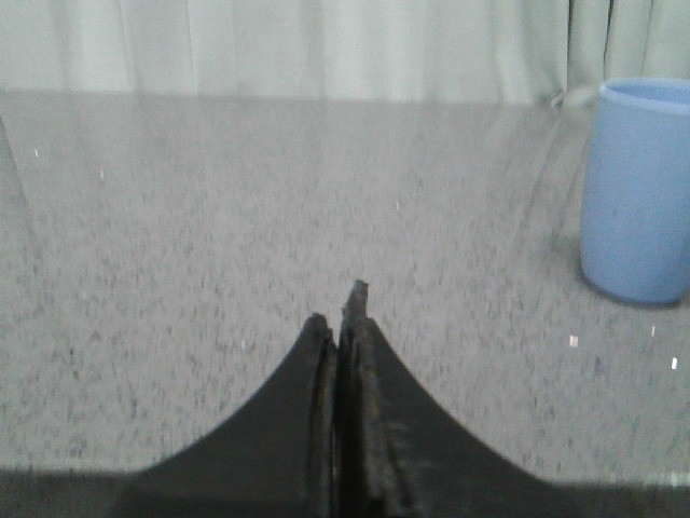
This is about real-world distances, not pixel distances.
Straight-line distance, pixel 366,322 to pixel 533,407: 13.5 centimeters.
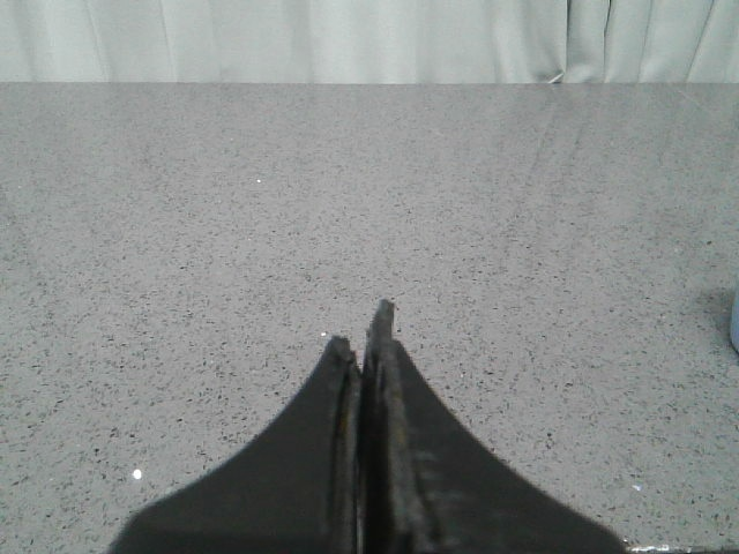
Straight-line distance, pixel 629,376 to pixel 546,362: 4.8 centimeters.
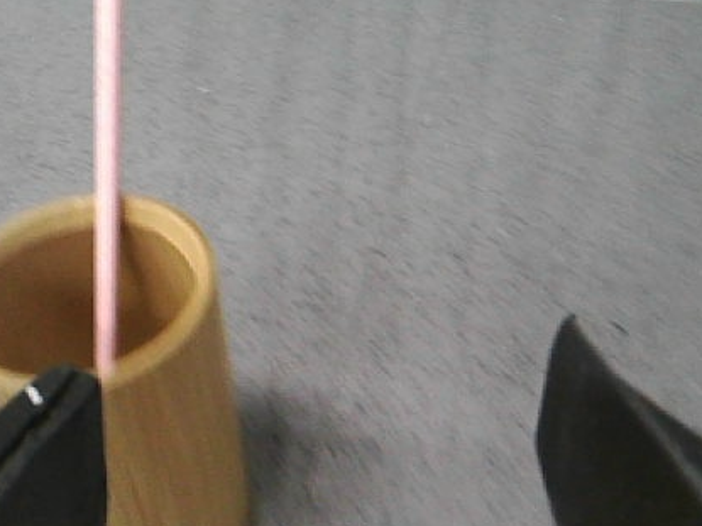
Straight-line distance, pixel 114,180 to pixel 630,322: 26.7 centimeters.
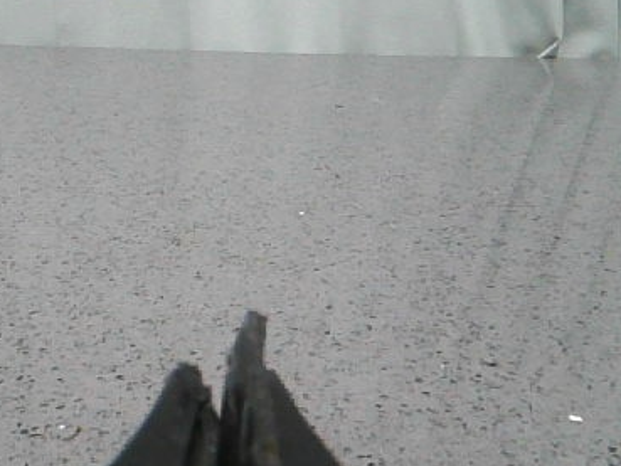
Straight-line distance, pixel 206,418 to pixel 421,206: 33.1 centimeters.
